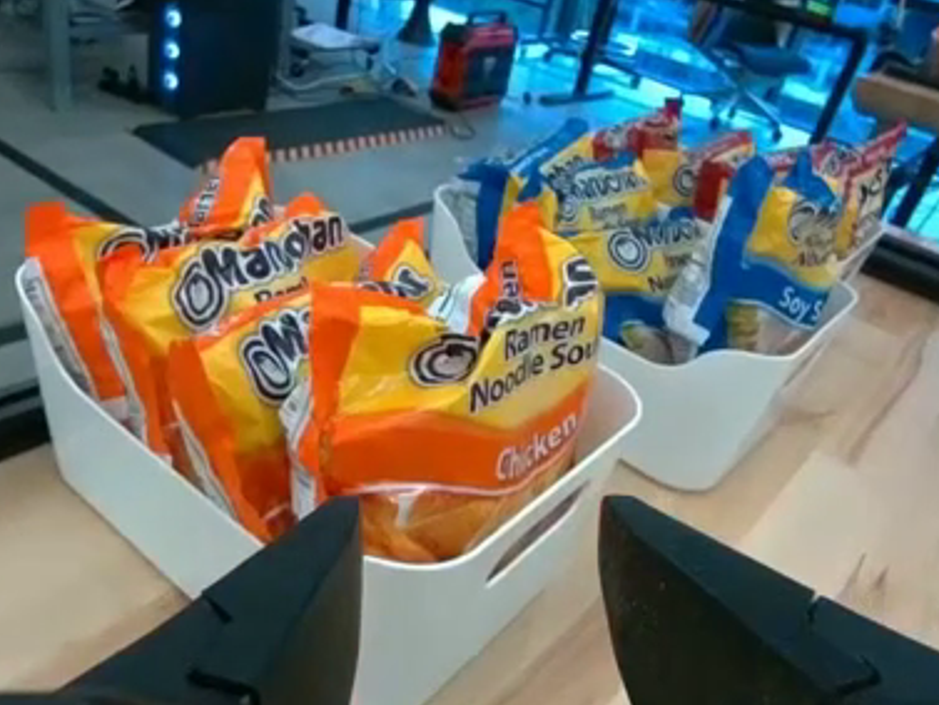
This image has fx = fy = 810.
### Along the direction of approach, how far does the packet at pixel (434,412) lie ahead of the tips?
Looks like 0.095 metres.

### My fingers vs the packet at pixel (434,412): how far apart, left to right?
From here, 0.003 metres left.

